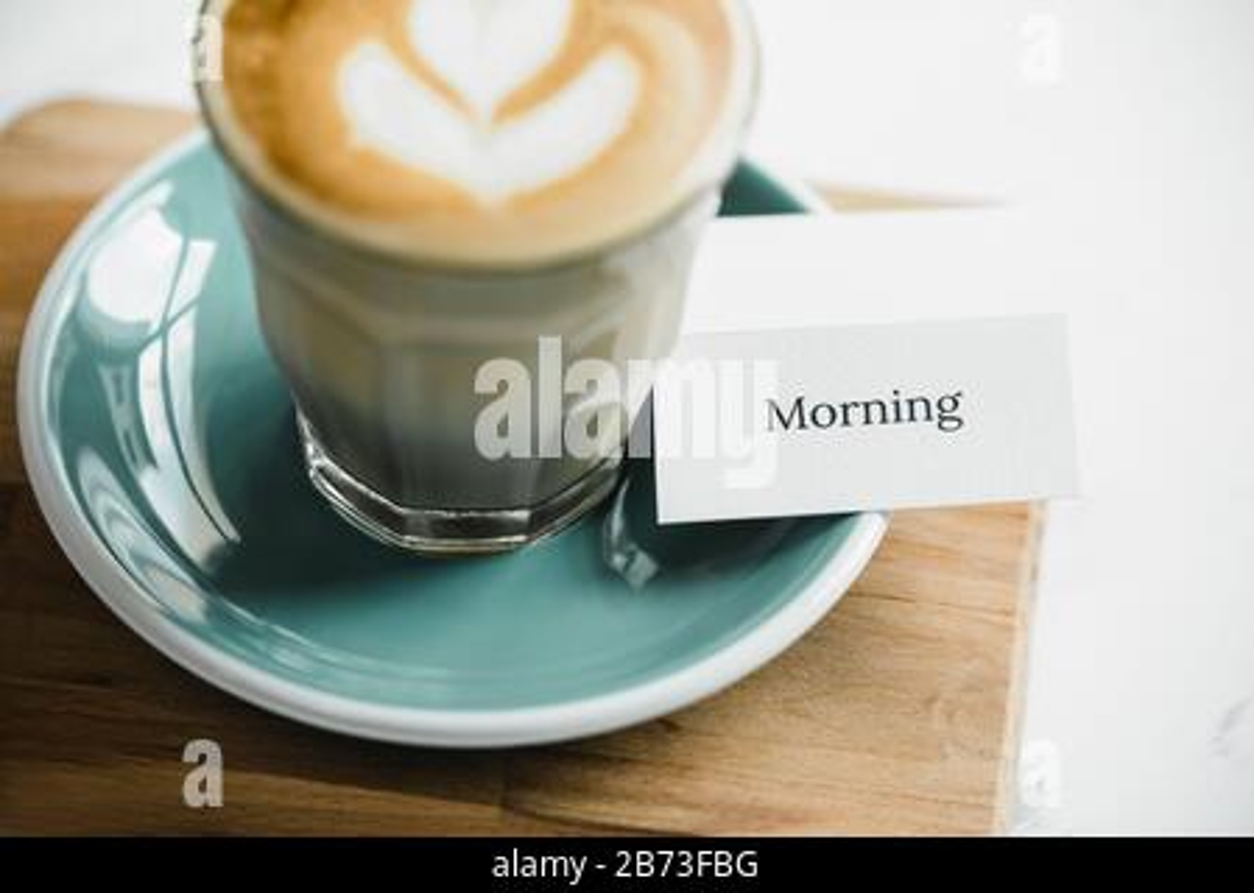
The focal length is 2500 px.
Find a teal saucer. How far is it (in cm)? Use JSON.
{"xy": [322, 590], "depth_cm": 39.6}
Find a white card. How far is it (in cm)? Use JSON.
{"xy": [861, 419], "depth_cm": 40.3}
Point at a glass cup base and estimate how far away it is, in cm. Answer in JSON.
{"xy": [451, 520], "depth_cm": 40.8}
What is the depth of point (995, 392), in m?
0.40
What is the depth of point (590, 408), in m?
0.39
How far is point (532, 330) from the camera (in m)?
0.36
